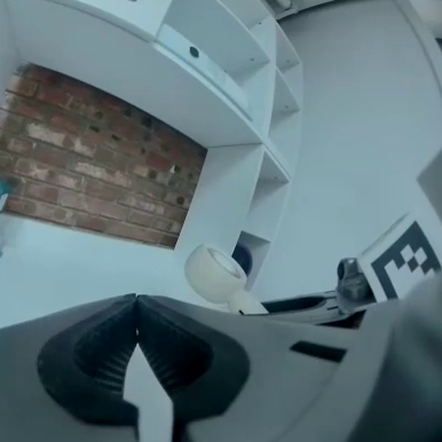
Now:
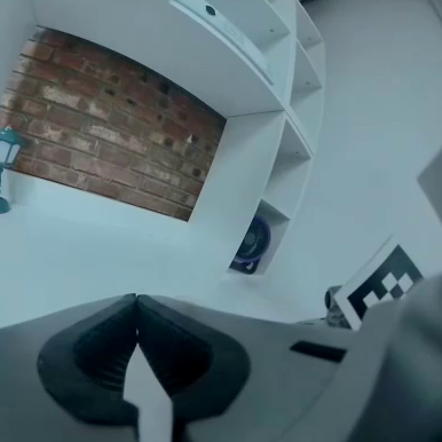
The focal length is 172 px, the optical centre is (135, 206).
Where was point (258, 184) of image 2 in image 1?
[239, 213]
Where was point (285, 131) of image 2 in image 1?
[264, 162]
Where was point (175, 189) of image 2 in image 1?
[161, 218]
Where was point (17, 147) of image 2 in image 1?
[6, 195]
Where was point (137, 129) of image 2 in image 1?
[122, 164]
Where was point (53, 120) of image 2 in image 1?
[39, 159]
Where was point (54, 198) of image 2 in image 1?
[44, 238]
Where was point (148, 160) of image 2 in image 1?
[133, 193]
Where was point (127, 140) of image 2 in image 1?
[113, 175]
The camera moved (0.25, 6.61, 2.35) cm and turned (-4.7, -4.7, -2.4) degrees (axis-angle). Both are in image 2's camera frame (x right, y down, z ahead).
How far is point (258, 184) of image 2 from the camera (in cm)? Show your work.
Same point in image 1: (239, 213)
Lens distortion: too large to triangulate
Depth by eye ≈ 41.5 cm
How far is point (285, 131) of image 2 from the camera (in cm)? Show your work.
Same point in image 1: (264, 162)
Lens distortion: too large to triangulate
Depth by eye ≈ 42.5 cm
